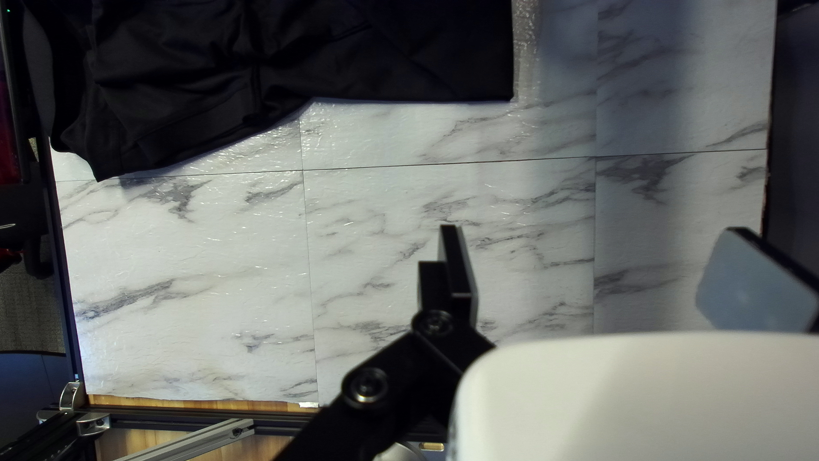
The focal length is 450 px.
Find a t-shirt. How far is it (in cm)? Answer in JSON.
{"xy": [342, 56], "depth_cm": 46.1}
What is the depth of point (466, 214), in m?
0.476
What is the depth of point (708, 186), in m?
0.443
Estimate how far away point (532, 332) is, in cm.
48.4
